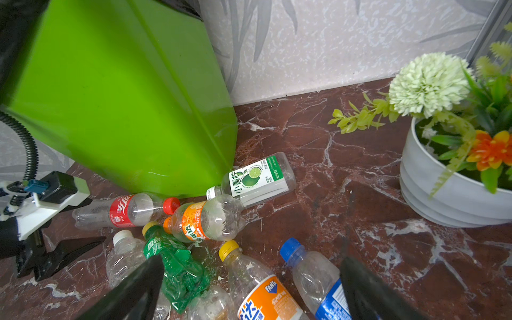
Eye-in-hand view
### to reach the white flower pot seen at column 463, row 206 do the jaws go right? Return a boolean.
True

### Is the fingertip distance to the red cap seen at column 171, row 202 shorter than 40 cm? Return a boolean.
True

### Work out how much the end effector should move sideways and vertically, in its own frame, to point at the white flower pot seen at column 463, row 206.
To center the white flower pot seen at column 463, row 206 on the tool axis, the gripper moves 21.1 cm to the right and 2.8 cm down.

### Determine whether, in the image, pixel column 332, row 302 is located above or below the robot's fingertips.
In the image, pixel column 332, row 302 is below the robot's fingertips.

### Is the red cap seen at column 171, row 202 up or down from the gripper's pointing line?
To aim directly at the red cap seen at column 171, row 202, the end effector must shift, in its own frame, down.

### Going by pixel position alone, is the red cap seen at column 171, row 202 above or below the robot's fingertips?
The red cap seen at column 171, row 202 appears above the robot's fingertips in the image.

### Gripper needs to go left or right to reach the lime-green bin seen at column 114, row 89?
Pretty sure it's left.

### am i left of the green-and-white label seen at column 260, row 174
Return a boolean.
True

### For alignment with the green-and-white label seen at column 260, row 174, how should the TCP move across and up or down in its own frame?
Move 2.3 cm to the right and 7.4 cm down.

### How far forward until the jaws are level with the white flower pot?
Close to 7.5 cm.

